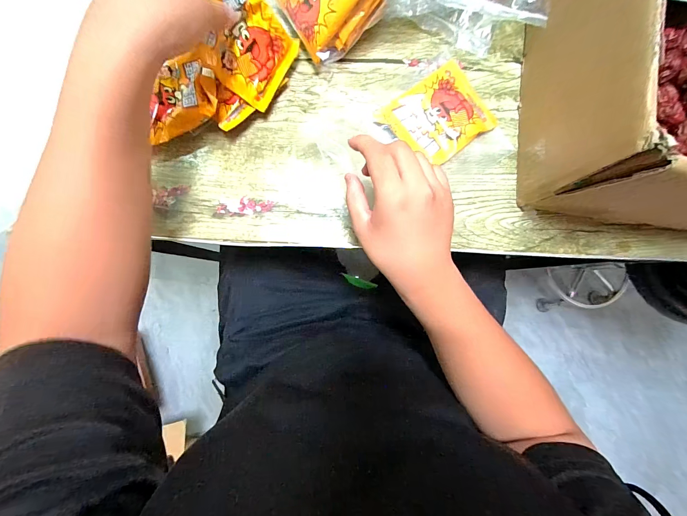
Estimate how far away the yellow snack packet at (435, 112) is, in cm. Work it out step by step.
Edges: (375, 124), (458, 65)
Actual span: about 11.8 cm
Span in the image = sqrt((458 - 375)^2 + (124 - 65)^2) = 102 px
Focal length: about 310 px
Distance = focal length * actual span / span in the image = 310 * 11.8 / 102 = 35.9 cm
